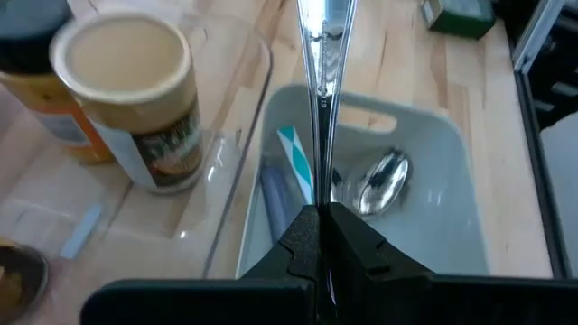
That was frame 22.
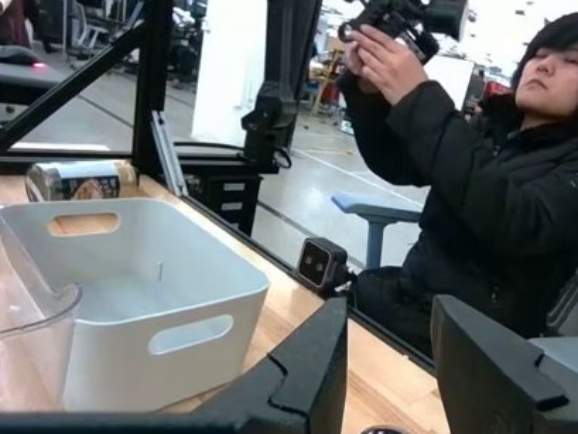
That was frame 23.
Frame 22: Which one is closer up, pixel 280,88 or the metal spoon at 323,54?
the metal spoon at 323,54

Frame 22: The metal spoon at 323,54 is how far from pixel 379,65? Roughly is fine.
about 26 cm

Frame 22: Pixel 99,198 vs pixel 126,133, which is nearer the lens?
pixel 126,133

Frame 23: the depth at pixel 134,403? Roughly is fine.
about 30 cm

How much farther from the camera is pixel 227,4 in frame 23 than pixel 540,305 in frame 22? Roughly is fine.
327 cm

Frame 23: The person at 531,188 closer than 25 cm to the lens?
no

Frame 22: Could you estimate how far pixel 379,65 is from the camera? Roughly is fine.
about 33 cm

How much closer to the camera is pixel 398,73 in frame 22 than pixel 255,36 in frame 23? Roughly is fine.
295 cm

